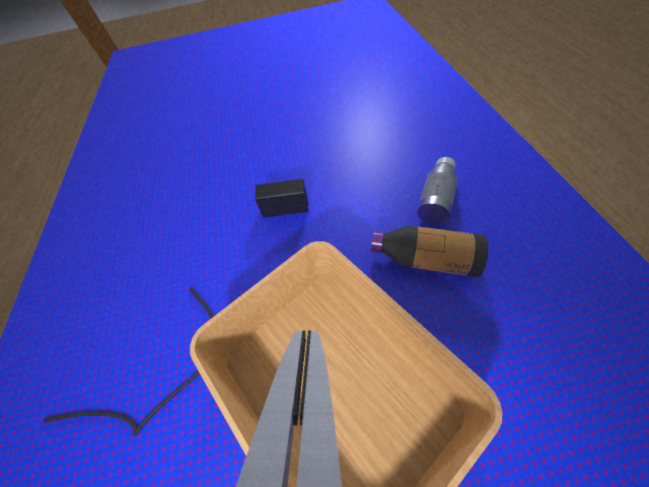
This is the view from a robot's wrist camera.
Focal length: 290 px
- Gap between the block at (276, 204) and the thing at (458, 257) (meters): 0.120 m
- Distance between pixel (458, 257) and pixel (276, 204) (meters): 0.272 m
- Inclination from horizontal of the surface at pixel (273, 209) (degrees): 90 degrees
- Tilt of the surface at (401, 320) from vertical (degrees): 1 degree
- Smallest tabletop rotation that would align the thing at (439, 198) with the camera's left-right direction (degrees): 68 degrees
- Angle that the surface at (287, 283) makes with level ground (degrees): 90 degrees
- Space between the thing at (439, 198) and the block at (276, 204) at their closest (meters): 0.169 m
